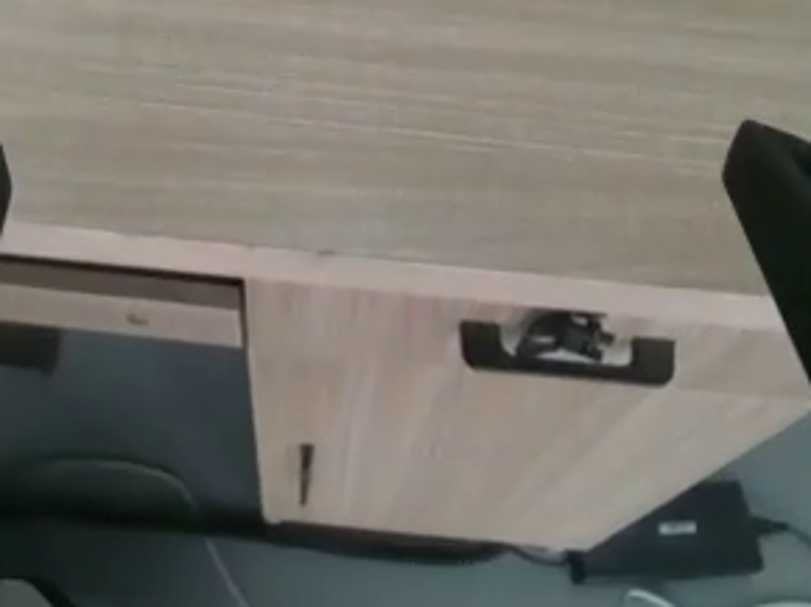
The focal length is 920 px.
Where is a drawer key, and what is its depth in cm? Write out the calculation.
Location: (563, 348)
Opposite edges: (459, 335), (671, 353)
Size in pixels = sqrt((671 - 459)**2 + (353 - 335)**2) = 213 px
Real size ~ 10.8 cm
Depth = focal length * real size / size in pixels = 920 * 10.8 / 213 = 46.6 cm
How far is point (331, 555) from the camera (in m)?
1.05
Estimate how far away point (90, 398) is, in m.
1.10
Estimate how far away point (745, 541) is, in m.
1.04
